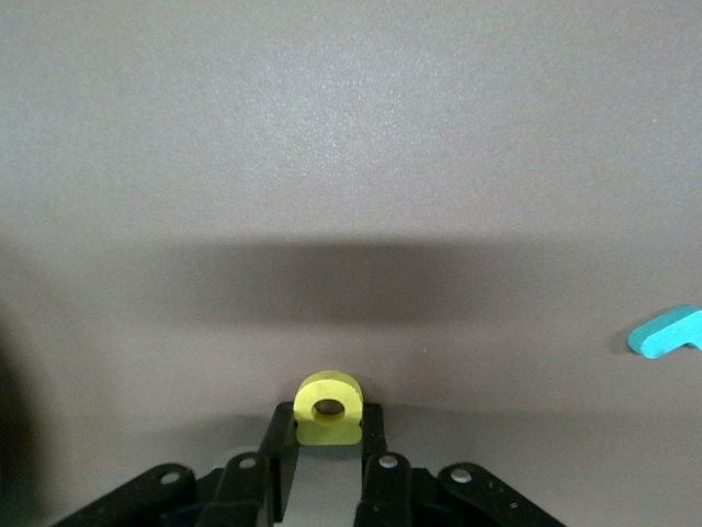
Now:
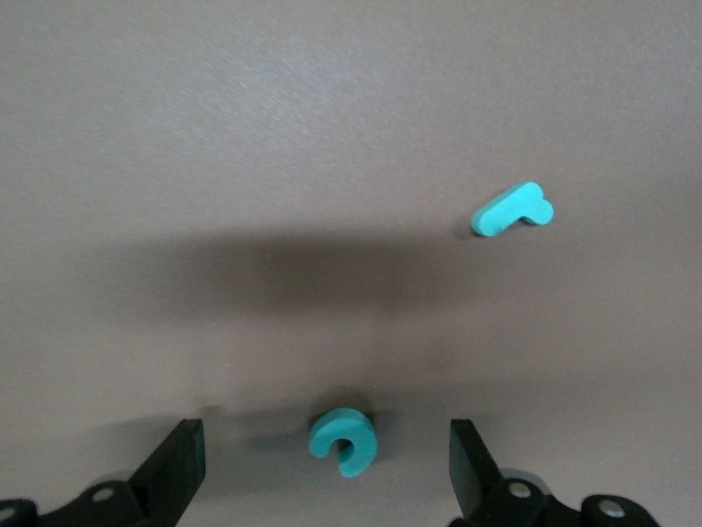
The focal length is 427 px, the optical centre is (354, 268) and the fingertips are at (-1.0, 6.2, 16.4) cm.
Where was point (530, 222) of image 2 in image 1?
[694, 347]
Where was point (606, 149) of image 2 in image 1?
out of view
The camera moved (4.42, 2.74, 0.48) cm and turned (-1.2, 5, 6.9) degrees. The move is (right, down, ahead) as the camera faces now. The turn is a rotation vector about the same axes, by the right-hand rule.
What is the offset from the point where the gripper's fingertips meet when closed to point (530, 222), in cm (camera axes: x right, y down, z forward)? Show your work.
In image 1: (694, 347)
Lens distortion: small
Corrected for the turn = (694, 347) rotated by (1.2, -5, -6.9) degrees = (642, 297)
Parallax in x = 642 - 530 = 112 px
Pixels from centre = 642 - 354 = 288 px
Depth = (focal length · move right - pixels from centre · move ahead) / parallax = (427 · 4.42 - 288 · 0.48) / 112 = (1887.34 - 138.24) / 112 = 1749.1 / 112 = 15.6 cm
Right of the camera = (x - centre x) · depth / focal length = (530 - 354) · 15.6 / 427 = 6.4 cm
Down from the camera = (y - centre y) · depth / focal length = (222 - 268) · 15.6 / 427 = -1.7 cm
Offset = (right, down, depth) - fingertips = (6.4, -1.7, 15.6) - (-1.0, 6.2, 16.4) = (7.4, -7.9, -0.8) cm
Between the fingers? no
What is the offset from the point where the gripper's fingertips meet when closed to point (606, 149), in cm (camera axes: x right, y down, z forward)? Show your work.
In image 1: out of view, so can't triangulate
Depth by eye ≈ 15.4 cm
Right of the camera = (x - centre x) · depth / focal length = (606 - 354) · 15.4 / 427 = 9.1 cm
Down from the camera = (y - centre y) · depth / focal length = (149 - 268) · 15.4 / 427 = -4.3 cm
Offset = (right, down, depth) - fingertips = (9.1, -4.3, 15.4) - (-1.0, 6.2, 16.4) = (10.1, -10.5, -1.0) cm
Between the fingers? no
